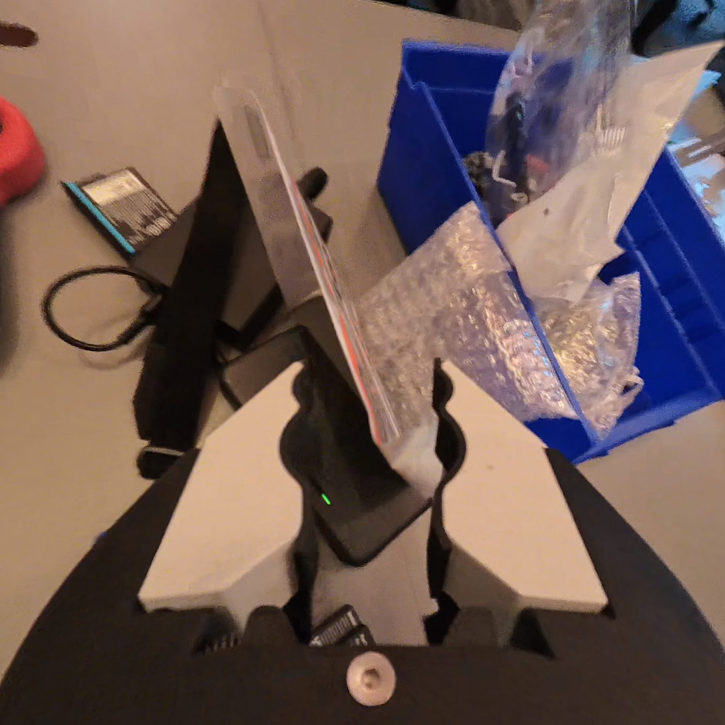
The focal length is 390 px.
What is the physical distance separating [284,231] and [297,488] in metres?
0.143

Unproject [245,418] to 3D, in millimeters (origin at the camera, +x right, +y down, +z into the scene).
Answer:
(-30, 15, 102)

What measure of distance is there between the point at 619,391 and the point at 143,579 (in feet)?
0.996

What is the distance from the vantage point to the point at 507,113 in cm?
26.3

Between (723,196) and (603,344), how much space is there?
0.445 metres

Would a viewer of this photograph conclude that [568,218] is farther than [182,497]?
Yes

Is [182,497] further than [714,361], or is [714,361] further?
[714,361]

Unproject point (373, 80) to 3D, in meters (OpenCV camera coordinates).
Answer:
(0.011, -0.272, 0.422)

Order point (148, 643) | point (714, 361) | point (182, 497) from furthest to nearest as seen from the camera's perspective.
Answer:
point (714, 361), point (182, 497), point (148, 643)

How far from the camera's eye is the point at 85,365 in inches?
8.48

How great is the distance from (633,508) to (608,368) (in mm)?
134

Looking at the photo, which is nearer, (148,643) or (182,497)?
(148,643)

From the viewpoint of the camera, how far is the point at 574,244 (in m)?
0.180

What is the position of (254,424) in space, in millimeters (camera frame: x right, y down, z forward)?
(-27, 17, 100)

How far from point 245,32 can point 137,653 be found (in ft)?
1.387

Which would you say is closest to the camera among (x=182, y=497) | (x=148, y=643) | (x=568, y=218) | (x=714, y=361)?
(x=148, y=643)

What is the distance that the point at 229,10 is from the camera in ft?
1.149

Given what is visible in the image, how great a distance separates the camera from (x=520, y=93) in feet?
0.825

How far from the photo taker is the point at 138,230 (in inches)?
9.54

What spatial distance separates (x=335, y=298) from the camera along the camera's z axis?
0.546 feet

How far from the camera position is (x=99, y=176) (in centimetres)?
24.9

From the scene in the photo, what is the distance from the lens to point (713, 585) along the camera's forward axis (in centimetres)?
30.1

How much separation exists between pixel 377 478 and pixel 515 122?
231 mm
